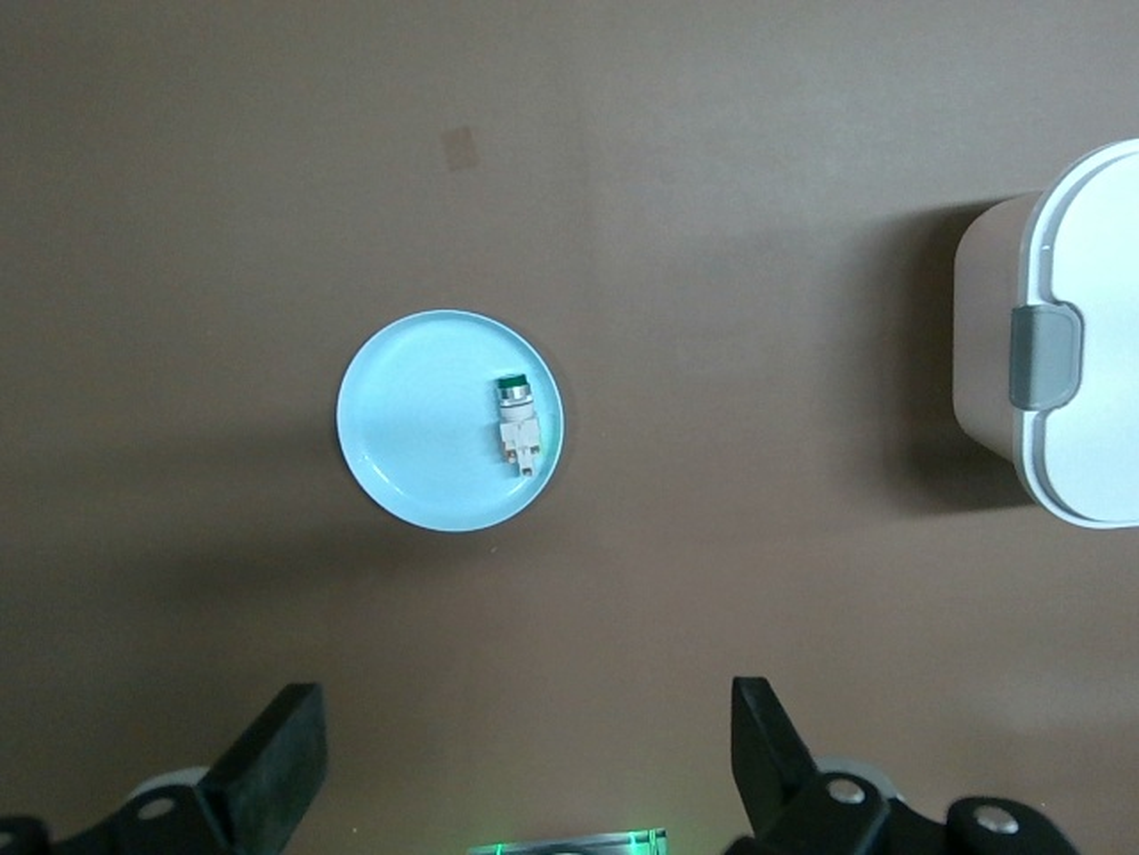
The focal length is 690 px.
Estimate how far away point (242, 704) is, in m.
0.637
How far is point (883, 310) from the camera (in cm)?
55.8
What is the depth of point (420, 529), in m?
0.600
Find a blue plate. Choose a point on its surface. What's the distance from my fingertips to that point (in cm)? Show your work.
Where the fingertips would meet: at (532, 695), depth ≈ 16.4 cm
Blue plate: at (417, 408), depth ≈ 57.2 cm
Forward = object depth − fingertip depth = 57.2 − 16.4 = 40.8 cm
Right of the fingertips ≈ -12.1 cm
Down from the fingertips ≈ -8.4 cm
Total distance = √(forward² + right² + down²) = √(40.8² + (-12.1)² + (-8.4)²) = 43.4 cm
